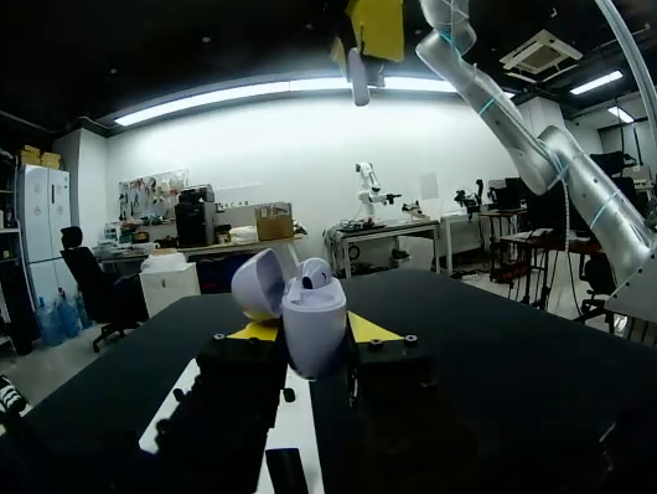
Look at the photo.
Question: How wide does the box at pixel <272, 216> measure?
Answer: 0.33m

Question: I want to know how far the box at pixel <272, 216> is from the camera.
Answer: 2.45m

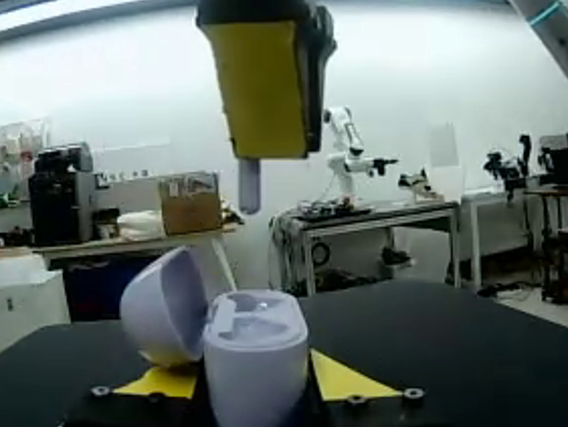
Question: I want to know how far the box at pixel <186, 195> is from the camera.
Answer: 2.45m

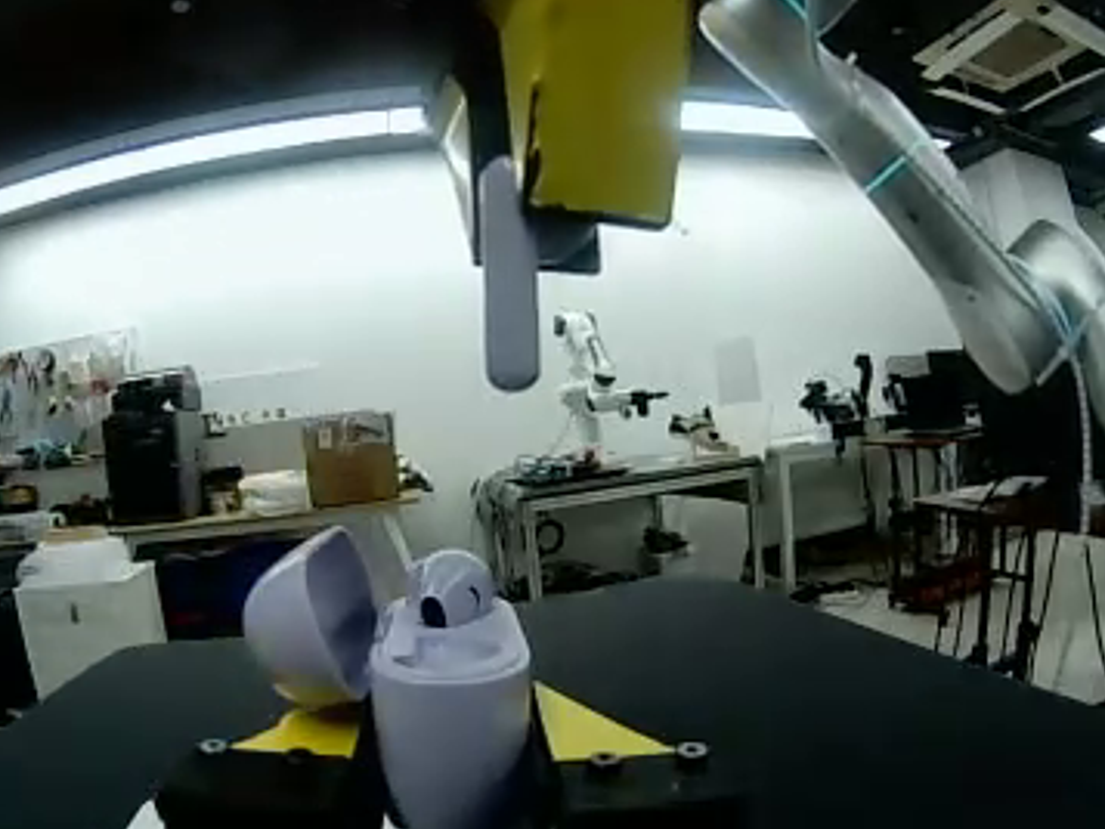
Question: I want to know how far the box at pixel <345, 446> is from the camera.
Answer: 2.44m

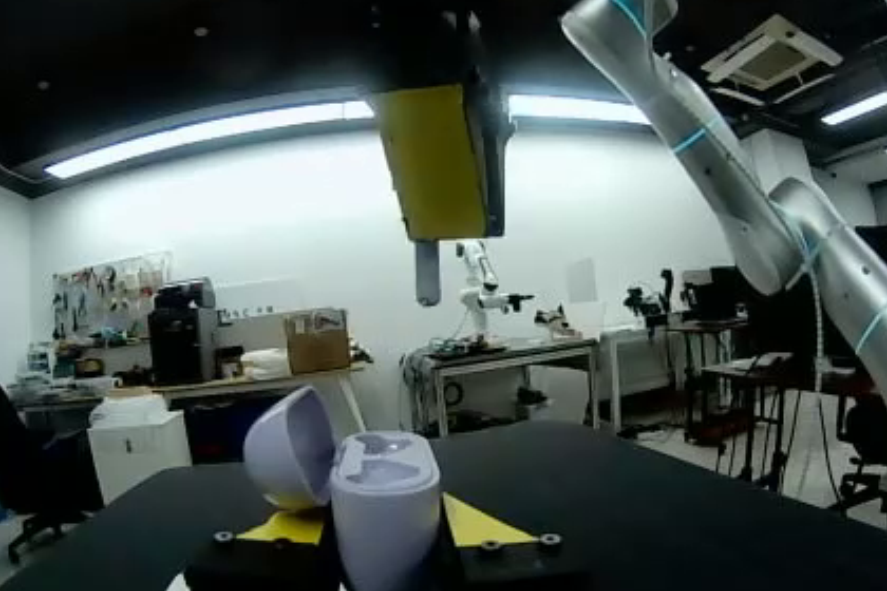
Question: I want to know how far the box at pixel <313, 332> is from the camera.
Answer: 2.44m

